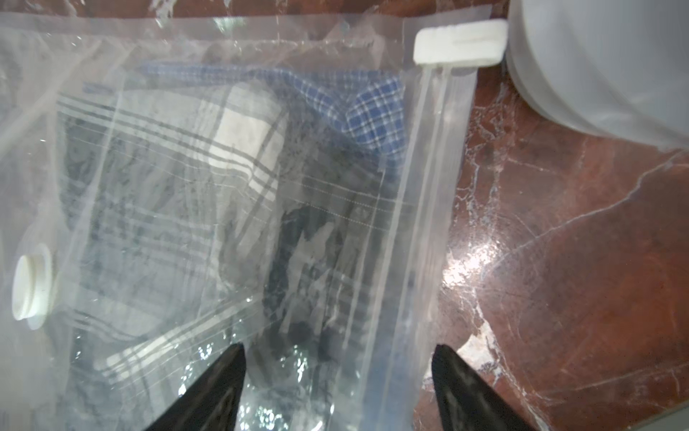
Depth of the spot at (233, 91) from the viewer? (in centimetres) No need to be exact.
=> about 13 cm
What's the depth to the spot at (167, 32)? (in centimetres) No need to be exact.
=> about 15 cm
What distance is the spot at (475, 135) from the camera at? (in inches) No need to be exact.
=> about 5 in
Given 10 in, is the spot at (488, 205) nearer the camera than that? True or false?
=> true
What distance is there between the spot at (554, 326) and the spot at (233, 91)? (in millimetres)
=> about 218 mm
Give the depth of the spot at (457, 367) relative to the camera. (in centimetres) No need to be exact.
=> about 8 cm
